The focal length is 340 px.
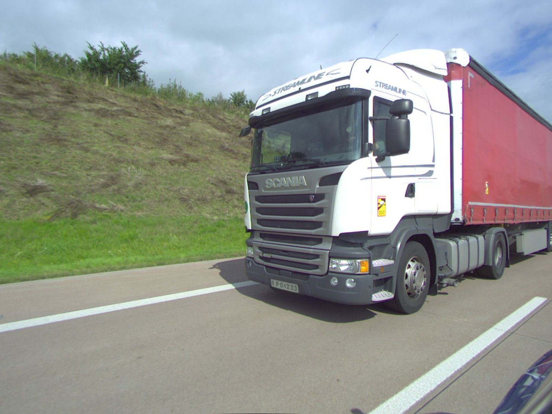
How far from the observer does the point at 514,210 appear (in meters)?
8.01

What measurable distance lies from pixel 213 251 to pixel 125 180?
707 cm

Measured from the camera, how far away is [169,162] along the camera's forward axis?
1756 cm

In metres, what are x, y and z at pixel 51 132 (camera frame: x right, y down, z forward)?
(-10.25, -3.26, 15.14)

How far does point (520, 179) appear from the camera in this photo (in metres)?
8.29

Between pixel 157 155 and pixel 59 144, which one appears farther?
pixel 157 155

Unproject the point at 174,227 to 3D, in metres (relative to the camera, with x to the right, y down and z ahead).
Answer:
(-4.04, 0.77, 13.36)

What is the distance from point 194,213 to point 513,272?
36.9 ft

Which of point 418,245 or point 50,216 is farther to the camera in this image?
point 50,216

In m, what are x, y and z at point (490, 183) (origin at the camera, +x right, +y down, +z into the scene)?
(4.11, -0.43, 6.79)

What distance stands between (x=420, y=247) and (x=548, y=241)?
8320 millimetres

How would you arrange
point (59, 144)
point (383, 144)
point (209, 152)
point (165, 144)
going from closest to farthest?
1. point (383, 144)
2. point (59, 144)
3. point (165, 144)
4. point (209, 152)

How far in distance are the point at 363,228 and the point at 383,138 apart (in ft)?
4.43

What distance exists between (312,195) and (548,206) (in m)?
9.06

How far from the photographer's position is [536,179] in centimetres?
944

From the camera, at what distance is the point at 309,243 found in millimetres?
5047

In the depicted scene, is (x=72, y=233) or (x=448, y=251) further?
(x=72, y=233)

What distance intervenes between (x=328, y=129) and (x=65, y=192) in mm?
10420

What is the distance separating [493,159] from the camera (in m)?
6.94

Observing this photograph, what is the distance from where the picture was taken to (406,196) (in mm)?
4683

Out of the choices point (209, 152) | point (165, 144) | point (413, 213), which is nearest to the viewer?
point (413, 213)

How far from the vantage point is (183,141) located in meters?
20.5

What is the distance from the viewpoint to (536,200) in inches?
367
